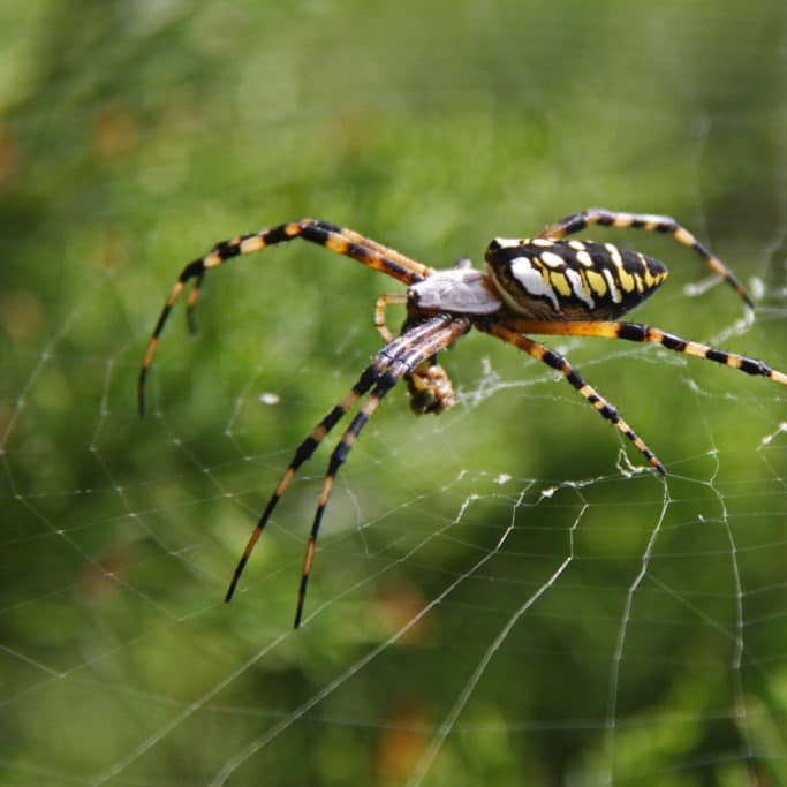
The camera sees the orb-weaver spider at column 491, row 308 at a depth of 5 in.
